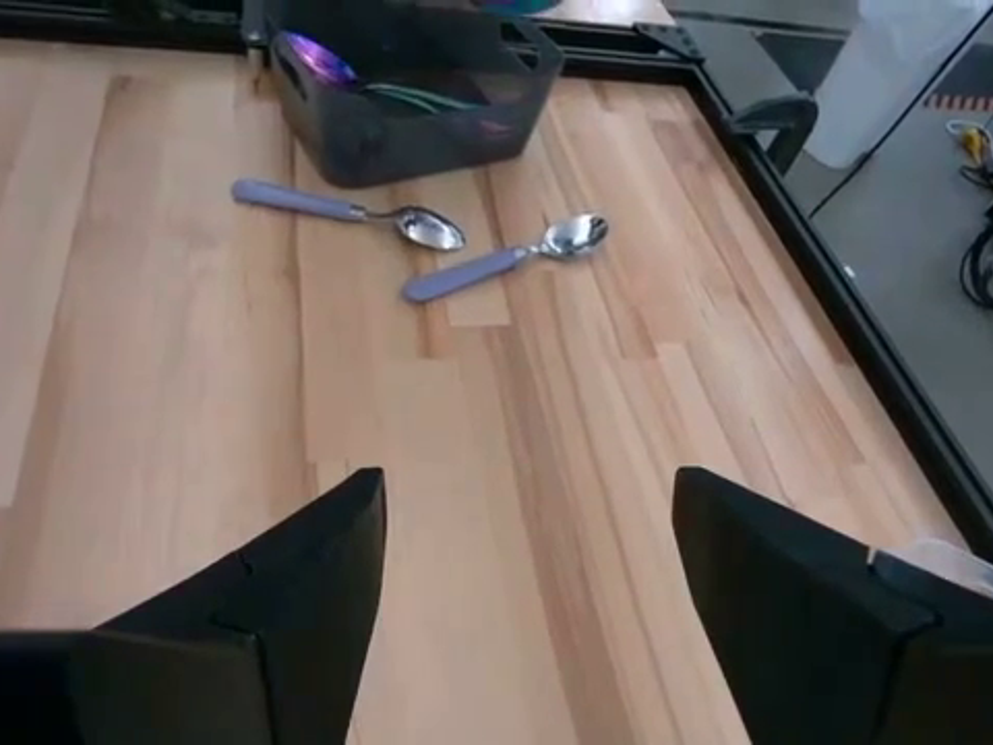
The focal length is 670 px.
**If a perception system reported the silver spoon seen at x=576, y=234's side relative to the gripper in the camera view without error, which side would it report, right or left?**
Right.

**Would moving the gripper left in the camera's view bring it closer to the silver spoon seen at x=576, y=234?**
No.

